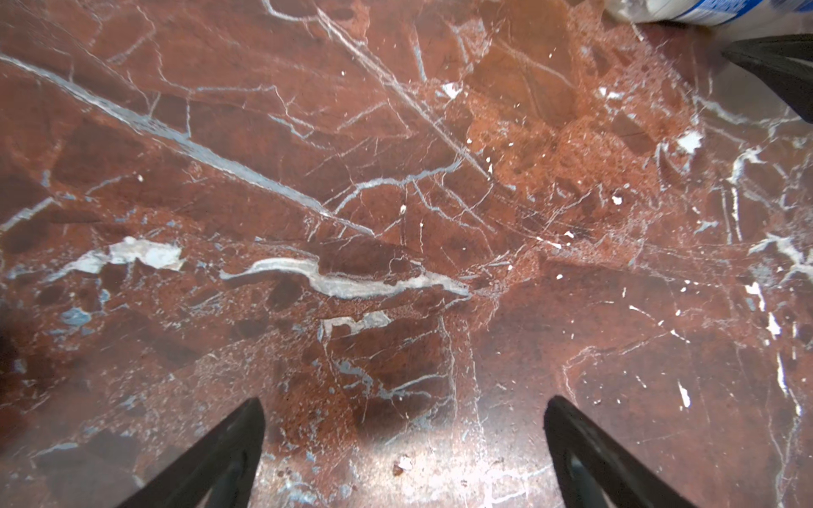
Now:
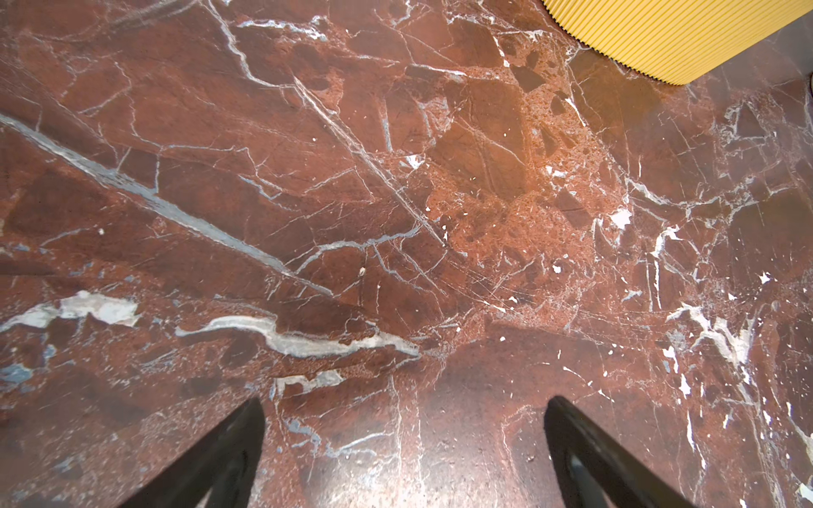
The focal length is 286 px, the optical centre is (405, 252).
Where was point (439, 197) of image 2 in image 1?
[480, 127]
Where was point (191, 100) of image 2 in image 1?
[214, 40]
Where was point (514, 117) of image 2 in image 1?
[560, 35]
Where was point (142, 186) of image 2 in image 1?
[175, 131]
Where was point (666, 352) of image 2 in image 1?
[749, 288]
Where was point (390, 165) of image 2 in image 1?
[425, 95]
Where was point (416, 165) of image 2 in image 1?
[453, 94]
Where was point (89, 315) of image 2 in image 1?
[137, 260]
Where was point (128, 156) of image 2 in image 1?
[159, 102]
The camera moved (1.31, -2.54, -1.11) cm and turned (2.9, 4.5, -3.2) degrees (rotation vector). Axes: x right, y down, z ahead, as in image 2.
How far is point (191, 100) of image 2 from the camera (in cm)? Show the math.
Match in image 1: (214, 40)
Lens distortion: small, but non-square pixels can throw off triangulation
Depth: about 16.7 cm
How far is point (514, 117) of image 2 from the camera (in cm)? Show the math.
Match in image 1: (560, 35)
Lens distortion: small, but non-square pixels can throw off triangulation
Depth: about 22.3 cm
